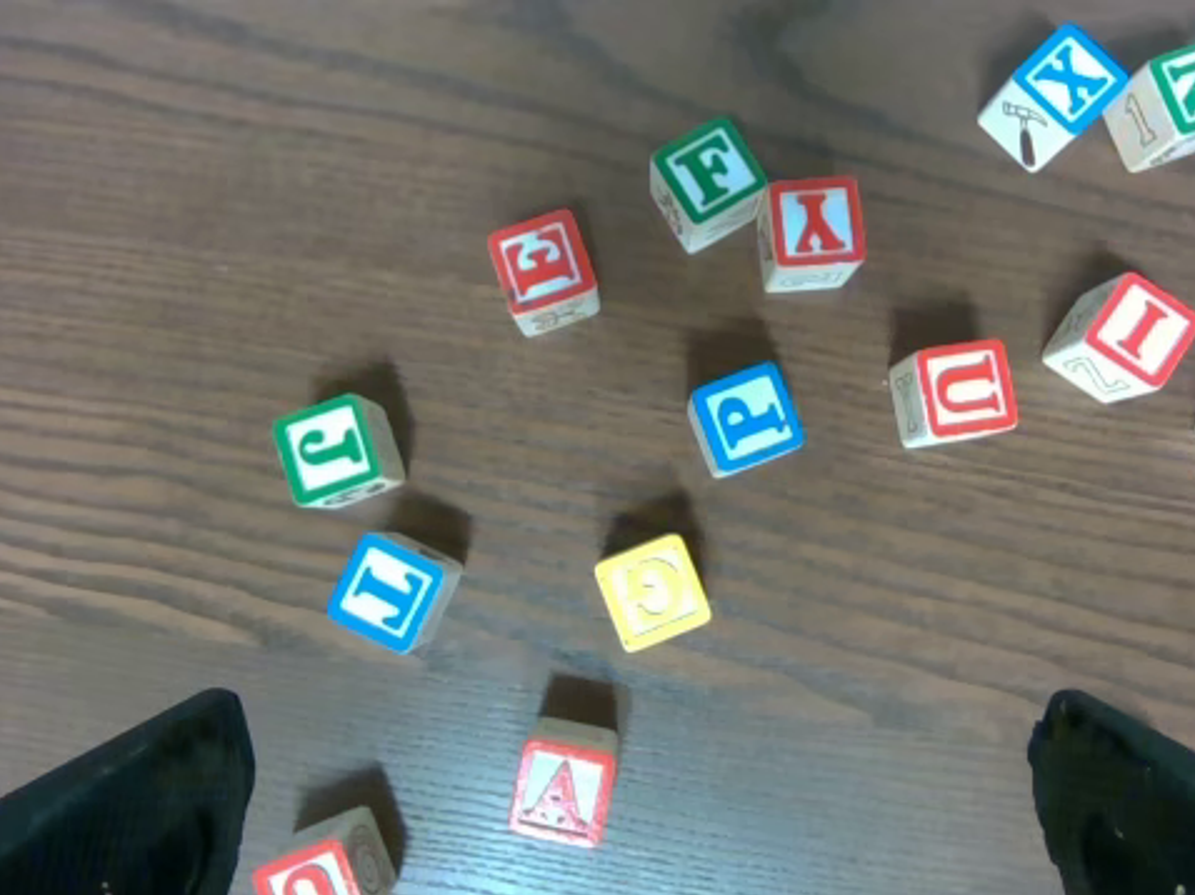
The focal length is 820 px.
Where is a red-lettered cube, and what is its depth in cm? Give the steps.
Location: (536, 248)
Opposite edges: (504, 287), (587, 259)
Apparent span = √((587 − 504)² + (287 − 259)²) = 88 px
True span ≈ 2.9 cm
Distance = focal length × true span ÷ apparent span = 820 × 2.9 ÷ 88 = 27.0 cm
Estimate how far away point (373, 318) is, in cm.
30.1
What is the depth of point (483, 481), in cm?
29.5
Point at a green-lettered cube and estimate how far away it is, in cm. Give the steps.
Location: (336, 436)
Opposite edges: (322, 404), (355, 501)
Apparent span = √((355 − 322)² + (501 − 404)²) = 102 px
True span ≈ 3.4 cm
Distance = focal length × true span ÷ apparent span = 820 × 3.4 ÷ 102 = 27.3 cm
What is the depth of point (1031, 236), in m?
0.302
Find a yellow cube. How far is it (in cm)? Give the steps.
Location: (646, 576)
Opposite edges: (636, 549), (670, 635)
Apparent span = √((670 − 636)² + (635 − 549)²) = 92 px
True span ≈ 3.0 cm
Distance = focal length × true span ÷ apparent span = 820 × 3.0 ÷ 92 = 26.7 cm
